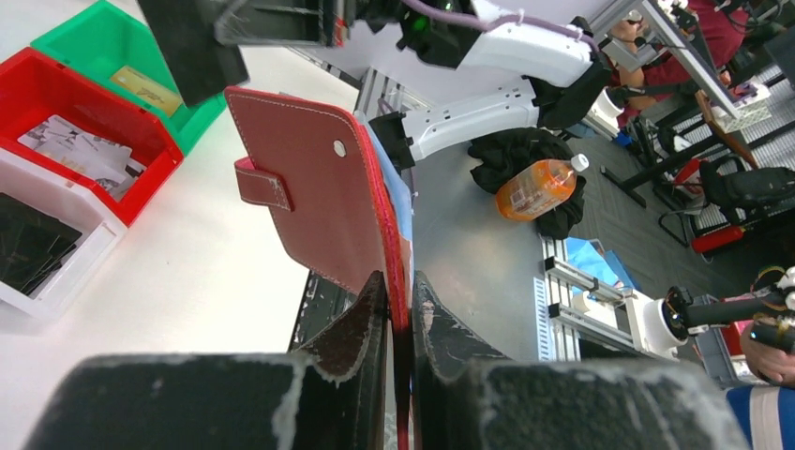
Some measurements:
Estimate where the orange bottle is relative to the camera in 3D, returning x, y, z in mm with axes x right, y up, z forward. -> (272, 77, 813)
